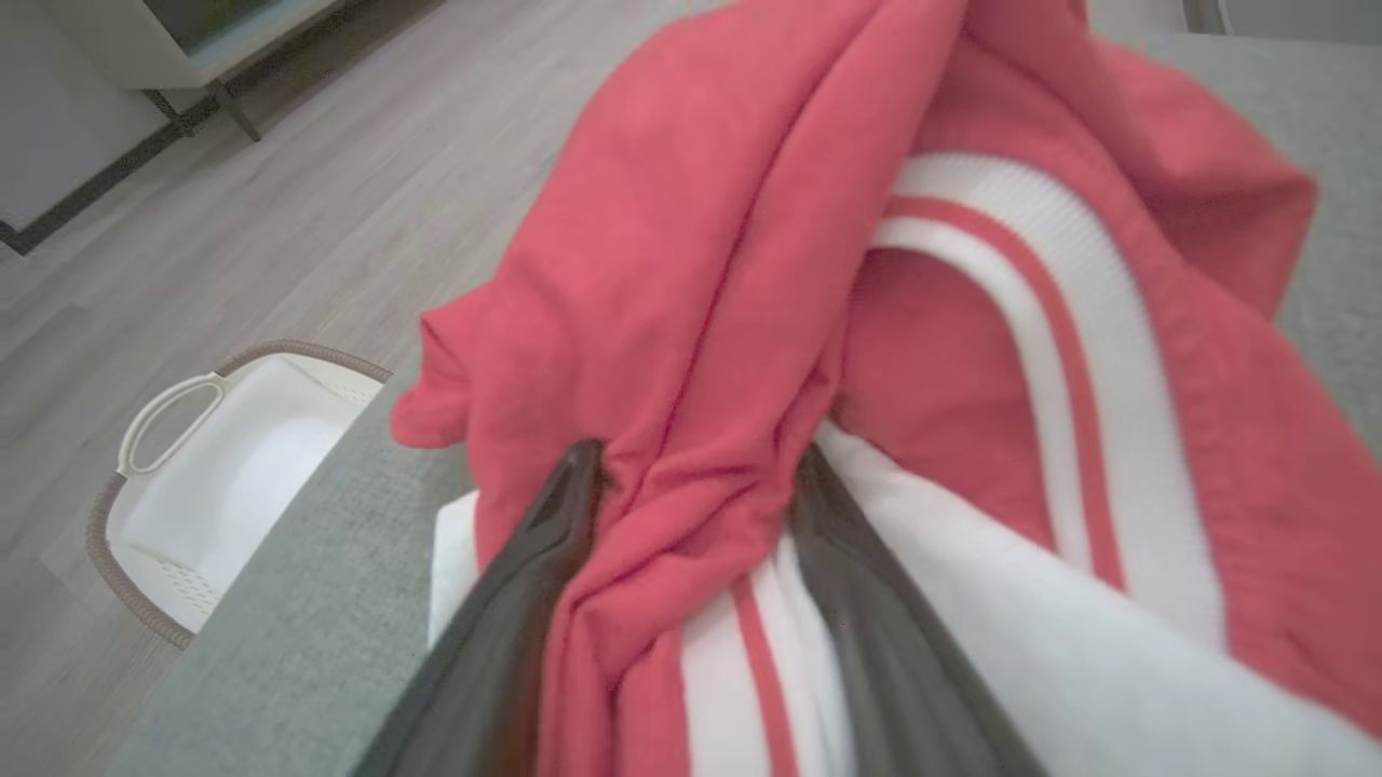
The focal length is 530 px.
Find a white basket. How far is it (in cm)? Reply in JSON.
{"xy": [238, 454], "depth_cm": 50.2}
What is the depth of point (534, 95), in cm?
104.7
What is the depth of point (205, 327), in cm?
79.7
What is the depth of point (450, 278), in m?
0.759
